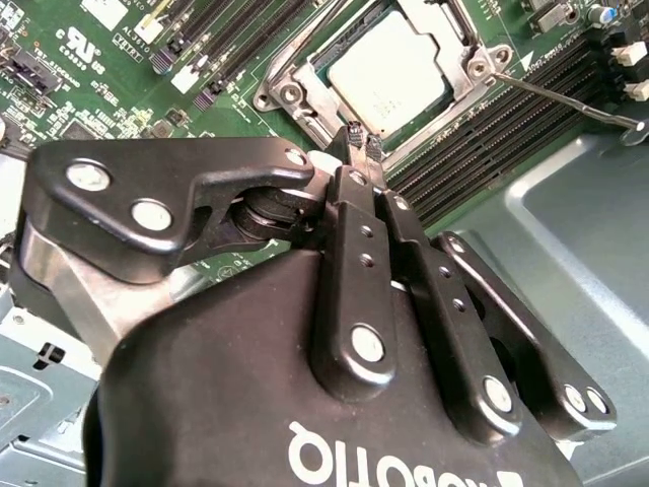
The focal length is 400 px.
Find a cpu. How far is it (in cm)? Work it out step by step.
Location: (390, 72)
Edges: (353, 108), (432, 39)
Size in the image = sqrt((432 - 353)^2 + (108 - 39)^2) = 105 px
True size: about 4.2 cm
Depth = focal length * true size / size in the image = 400 * 4.2 / 105 = 16.0 cm
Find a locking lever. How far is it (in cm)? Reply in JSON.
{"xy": [568, 101], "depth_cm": 14.3}
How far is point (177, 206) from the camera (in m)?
0.081
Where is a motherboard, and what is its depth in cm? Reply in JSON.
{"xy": [101, 95], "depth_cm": 17.2}
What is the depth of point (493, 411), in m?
0.071
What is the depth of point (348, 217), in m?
0.102
